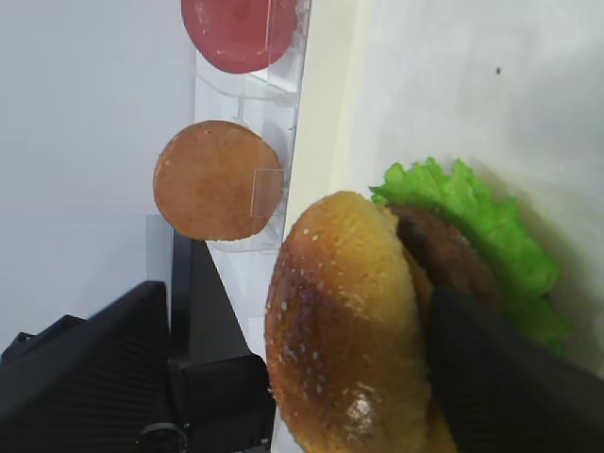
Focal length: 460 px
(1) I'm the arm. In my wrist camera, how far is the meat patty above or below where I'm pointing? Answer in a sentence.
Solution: For the arm to point straight at the meat patty, its up/down shift in the gripper's own frame is 0.2 inches up.
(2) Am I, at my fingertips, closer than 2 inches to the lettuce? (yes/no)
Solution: no
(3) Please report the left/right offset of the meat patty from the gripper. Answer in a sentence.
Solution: The horizontal offset in the image from the tool tip to the meat patty is 1.7 inches to the right.
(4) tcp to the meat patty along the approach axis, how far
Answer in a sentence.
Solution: The meat patty lies ahead of the gripper tips, along the gripper axis, by 0.6 inches.
